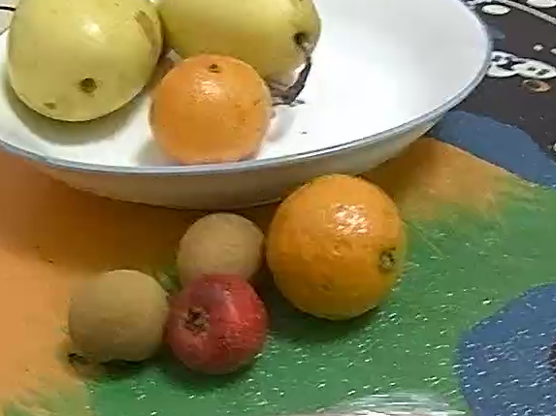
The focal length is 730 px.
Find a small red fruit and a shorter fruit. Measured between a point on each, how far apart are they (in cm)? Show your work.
Small red fruit: at (218, 320), depth ≈ 18.1 cm
Shorter fruit: at (121, 306), depth ≈ 18.7 cm
Difference across the image ≈ 2.6 cm
Depth difference = 18.7 − 18.1 = 0.6 cm
Distance = √(difference across the image² + depth difference²) = √(2.6² + 0.6²) = 2.7 cm
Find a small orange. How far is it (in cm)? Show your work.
Pixel: (337, 237)
Opposite edges: (318, 316), (353, 176)
Size in the image = √((353 − 318)² + (316 − 176)²) = 144 px
Real size ≈ 3.9 cm
Depth = focal length × real size ÷ size in the image = 730 × 3.9 ÷ 144 = 19.8 cm
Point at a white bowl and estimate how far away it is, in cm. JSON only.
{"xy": [402, 52], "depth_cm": 29.4}
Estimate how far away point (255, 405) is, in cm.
18.7
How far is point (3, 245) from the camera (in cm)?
24.0
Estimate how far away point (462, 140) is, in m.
0.279
